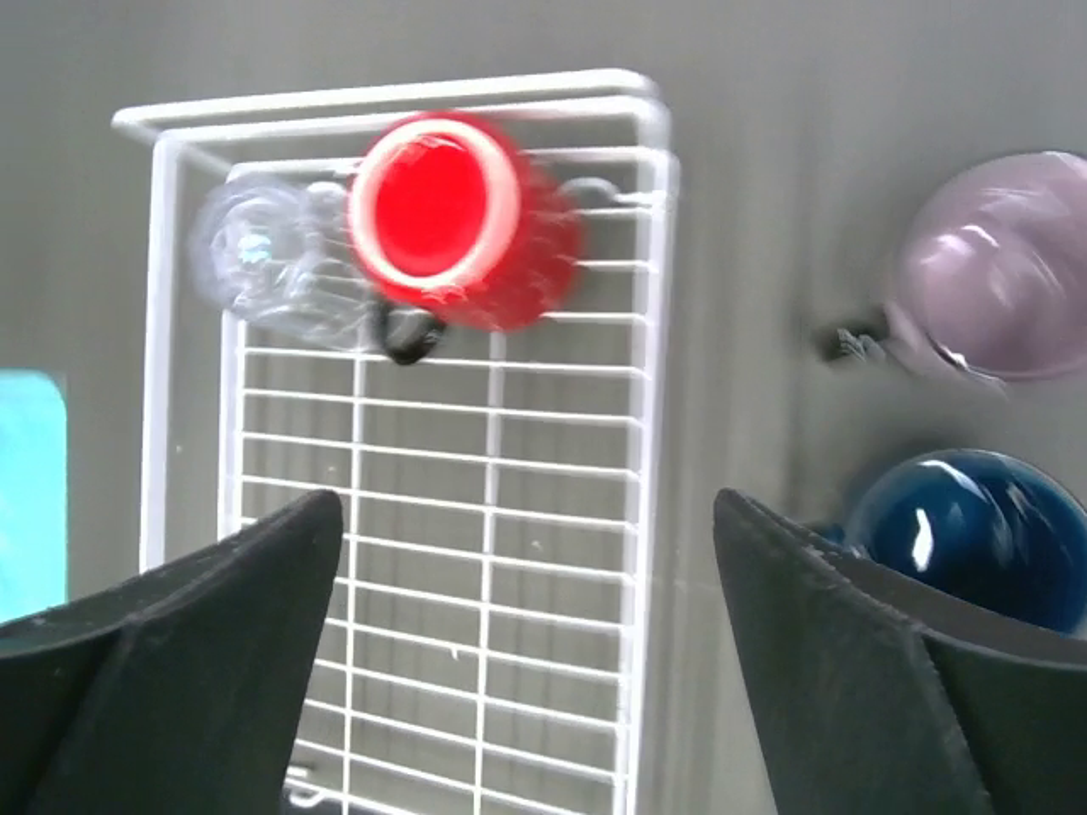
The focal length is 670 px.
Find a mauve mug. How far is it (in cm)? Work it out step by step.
Pixel: (987, 292)
Edge pixels: (952, 180), (952, 372)
Apparent size = 372 - 180 = 192 px
Actual size ≈ 7.7 cm
Distance from the camera = focal length · actual size / apparent size = 670 · 7.7 / 192 = 26.9 cm
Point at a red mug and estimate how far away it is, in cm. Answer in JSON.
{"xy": [466, 233], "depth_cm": 26.9}
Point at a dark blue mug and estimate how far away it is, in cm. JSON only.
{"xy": [975, 525], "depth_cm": 26.3}
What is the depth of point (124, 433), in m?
0.49
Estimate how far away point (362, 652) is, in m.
0.43
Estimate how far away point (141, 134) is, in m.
0.47
